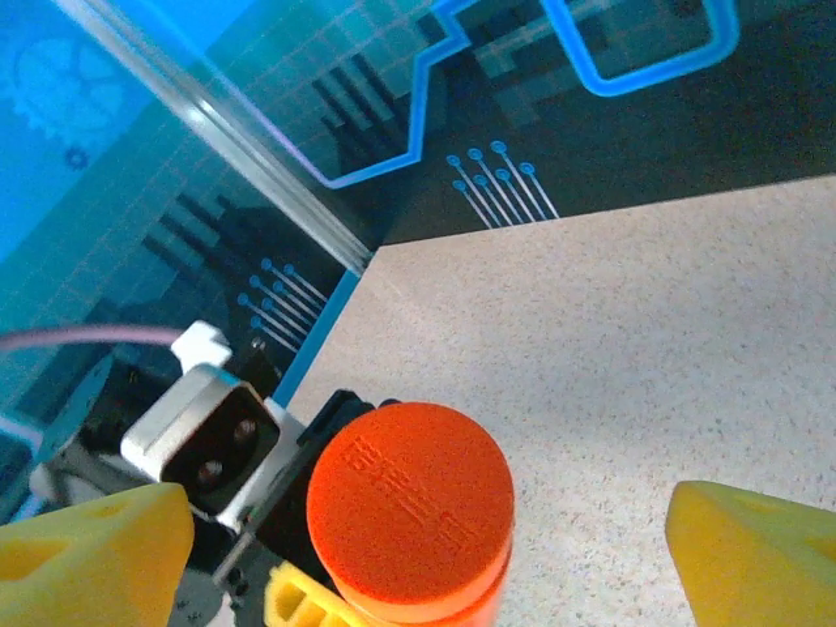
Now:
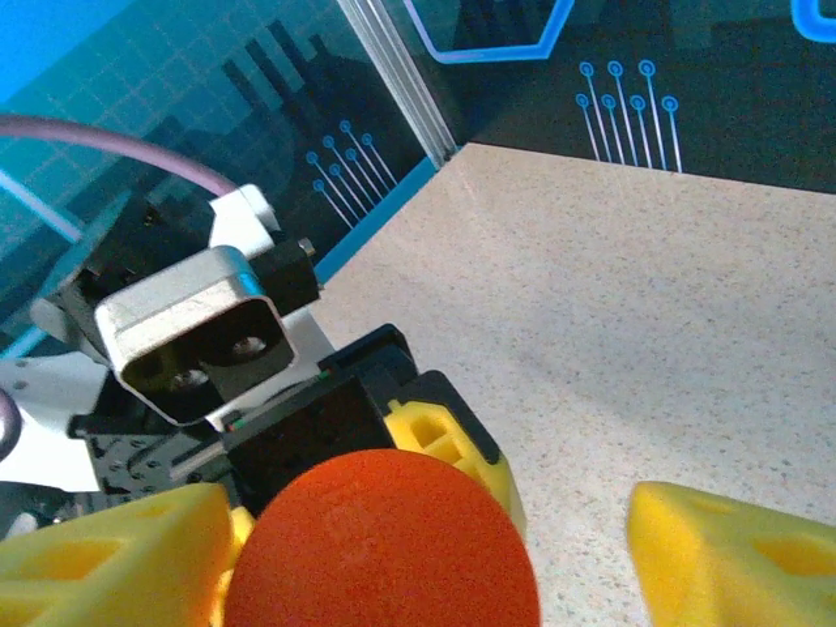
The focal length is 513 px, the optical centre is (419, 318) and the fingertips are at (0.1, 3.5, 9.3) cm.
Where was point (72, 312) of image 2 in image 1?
[76, 467]
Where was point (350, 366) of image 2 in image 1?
[324, 429]
